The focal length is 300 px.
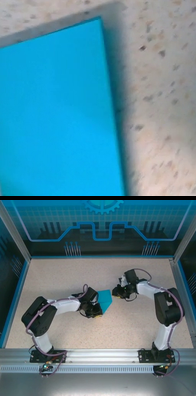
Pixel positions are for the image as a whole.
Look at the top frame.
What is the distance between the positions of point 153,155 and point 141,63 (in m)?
0.038

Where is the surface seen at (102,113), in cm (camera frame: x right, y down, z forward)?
(0.2, 0.7, 12.9)

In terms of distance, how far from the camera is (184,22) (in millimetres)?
113

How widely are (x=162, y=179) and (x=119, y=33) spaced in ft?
0.207

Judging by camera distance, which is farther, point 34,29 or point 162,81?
point 34,29

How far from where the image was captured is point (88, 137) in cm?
13.4

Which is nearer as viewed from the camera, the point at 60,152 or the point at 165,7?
the point at 165,7

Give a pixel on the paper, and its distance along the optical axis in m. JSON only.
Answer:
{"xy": [51, 145], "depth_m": 0.149}

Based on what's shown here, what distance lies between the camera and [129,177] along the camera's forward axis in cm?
13.3

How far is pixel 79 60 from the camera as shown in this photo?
0.429 ft

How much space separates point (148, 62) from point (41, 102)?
56 mm

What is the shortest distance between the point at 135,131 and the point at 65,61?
0.044 meters

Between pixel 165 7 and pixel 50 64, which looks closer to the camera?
pixel 165 7

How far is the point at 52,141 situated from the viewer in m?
0.148

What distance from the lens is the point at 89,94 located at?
0.131 m

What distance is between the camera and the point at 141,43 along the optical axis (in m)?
0.123

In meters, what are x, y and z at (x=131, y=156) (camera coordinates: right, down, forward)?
(0.015, 0.026, 0.131)

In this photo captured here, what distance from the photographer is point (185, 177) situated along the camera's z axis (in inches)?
4.65
